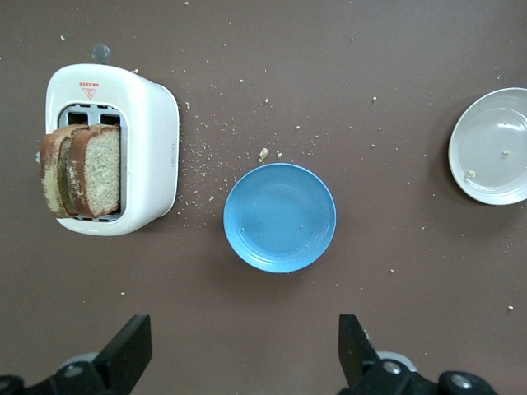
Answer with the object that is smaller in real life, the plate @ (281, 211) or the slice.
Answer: the slice
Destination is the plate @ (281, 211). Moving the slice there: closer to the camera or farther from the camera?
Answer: farther
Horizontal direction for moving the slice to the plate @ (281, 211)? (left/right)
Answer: right
